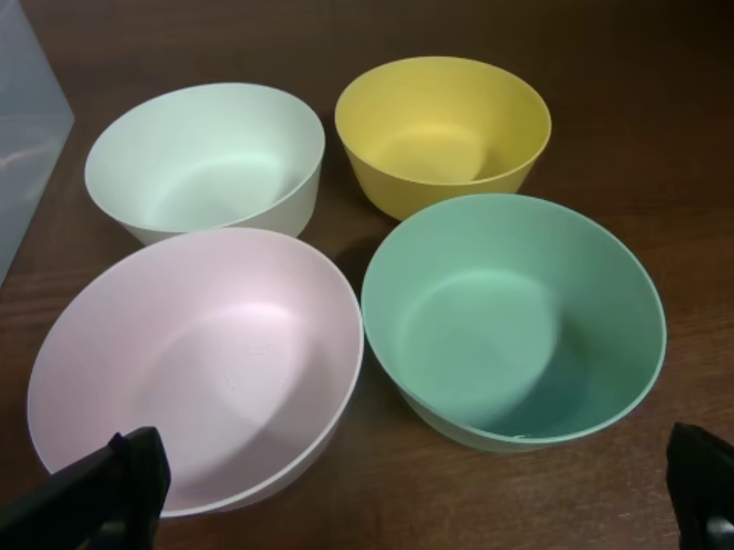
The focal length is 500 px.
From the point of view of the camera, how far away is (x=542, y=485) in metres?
0.20

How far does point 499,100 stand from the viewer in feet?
1.00

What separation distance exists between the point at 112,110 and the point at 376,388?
0.30 metres

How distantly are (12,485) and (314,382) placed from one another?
12.5 cm

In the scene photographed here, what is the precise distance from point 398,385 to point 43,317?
0.19 meters

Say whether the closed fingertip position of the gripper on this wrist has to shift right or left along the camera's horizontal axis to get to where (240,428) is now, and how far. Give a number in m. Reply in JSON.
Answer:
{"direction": "left", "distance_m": 0.061}

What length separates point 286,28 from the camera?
444 millimetres

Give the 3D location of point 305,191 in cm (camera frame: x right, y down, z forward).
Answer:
(-3.1, -4.2, 25.6)

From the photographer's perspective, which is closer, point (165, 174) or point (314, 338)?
point (314, 338)

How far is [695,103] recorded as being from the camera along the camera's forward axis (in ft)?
1.16

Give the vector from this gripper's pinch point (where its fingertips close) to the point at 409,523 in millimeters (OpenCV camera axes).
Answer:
(9, 62, 96)

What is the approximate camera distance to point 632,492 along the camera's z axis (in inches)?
7.52

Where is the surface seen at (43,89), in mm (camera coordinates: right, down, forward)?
(-203, -117, 327)

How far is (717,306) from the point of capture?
0.796ft

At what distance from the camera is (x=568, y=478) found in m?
0.20

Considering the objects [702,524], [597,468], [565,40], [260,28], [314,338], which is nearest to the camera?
[702,524]

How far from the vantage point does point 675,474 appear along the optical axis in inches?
3.45

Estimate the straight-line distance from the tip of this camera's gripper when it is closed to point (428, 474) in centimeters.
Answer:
11.8

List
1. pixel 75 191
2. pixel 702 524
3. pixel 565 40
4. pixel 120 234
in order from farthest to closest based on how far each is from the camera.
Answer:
pixel 565 40, pixel 75 191, pixel 120 234, pixel 702 524

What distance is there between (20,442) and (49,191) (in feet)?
0.54

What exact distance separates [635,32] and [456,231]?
331mm

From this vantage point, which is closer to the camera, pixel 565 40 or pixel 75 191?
pixel 75 191

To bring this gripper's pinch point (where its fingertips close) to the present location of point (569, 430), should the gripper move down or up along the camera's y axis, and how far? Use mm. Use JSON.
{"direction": "down", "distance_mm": 30}

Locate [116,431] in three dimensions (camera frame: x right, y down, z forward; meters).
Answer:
(-0.103, 0.065, 0.214)

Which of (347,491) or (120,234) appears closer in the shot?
(347,491)

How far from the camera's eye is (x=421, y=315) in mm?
245

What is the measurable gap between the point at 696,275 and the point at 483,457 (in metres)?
0.16
